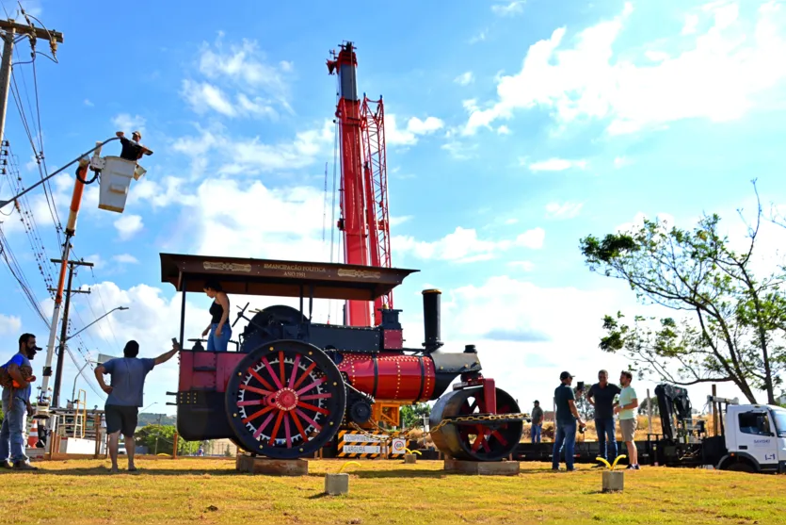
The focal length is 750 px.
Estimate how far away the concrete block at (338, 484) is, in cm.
685.5
